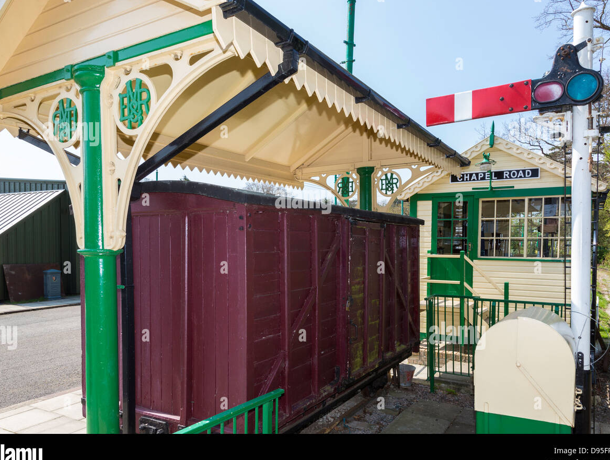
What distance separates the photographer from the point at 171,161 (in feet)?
20.5

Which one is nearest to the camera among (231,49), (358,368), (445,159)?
(231,49)

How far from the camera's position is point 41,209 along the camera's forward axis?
15696 millimetres

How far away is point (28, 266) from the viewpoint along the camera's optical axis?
49.4 ft

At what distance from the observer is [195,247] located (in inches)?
151

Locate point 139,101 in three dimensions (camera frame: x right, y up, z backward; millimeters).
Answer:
(-1256, 975, -3105)

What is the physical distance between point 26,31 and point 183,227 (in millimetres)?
2264

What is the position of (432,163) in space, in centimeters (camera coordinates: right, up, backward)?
(208, 109, -675)

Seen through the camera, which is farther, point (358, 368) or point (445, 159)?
point (445, 159)

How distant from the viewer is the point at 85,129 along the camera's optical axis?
126 inches

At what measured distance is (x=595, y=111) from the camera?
10.3 feet

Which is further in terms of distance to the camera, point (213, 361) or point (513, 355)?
point (213, 361)

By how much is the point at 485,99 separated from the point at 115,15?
300cm

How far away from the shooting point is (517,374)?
2798 millimetres

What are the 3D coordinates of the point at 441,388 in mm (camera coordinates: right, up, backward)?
(2124, -2465, -6432)

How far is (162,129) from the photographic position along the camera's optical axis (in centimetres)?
555

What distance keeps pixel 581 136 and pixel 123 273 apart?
4.06 m

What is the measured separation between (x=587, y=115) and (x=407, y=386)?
4.87 m

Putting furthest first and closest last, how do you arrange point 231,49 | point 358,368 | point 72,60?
1. point 358,368
2. point 72,60
3. point 231,49

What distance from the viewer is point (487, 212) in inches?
420

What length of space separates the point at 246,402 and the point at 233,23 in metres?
2.69

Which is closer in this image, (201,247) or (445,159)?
(201,247)

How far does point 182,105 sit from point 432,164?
413 cm
